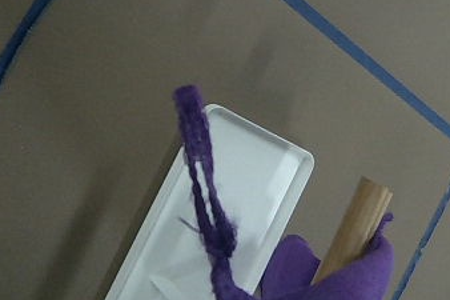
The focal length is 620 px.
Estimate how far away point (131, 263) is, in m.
0.403
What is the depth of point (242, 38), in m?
0.421
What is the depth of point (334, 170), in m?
0.489
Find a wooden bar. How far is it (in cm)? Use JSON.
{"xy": [358, 218], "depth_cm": 31.9}
